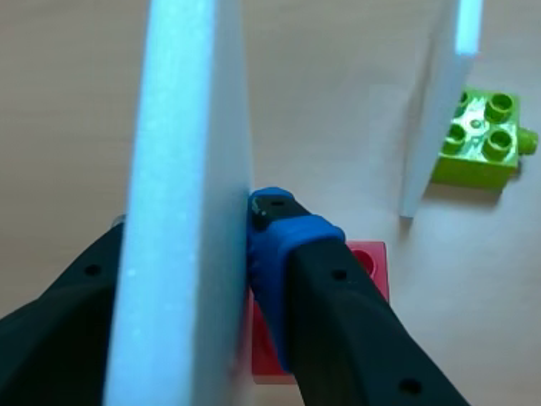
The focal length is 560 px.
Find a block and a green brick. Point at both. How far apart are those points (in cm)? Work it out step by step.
Block: pixel (264, 355), depth ≈ 12.7 cm
Green brick: pixel (485, 142), depth ≈ 20.6 cm
Gap across the image ≈ 9.6 cm
Depth gap = 20.6 - 12.7 = 7.9 cm
Straight-line distance = √(gap across the image² + depth gap²) = √(9.6² + 7.9²) = 12.4 cm
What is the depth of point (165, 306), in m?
0.061
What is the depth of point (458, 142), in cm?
20.6
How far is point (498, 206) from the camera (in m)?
0.224
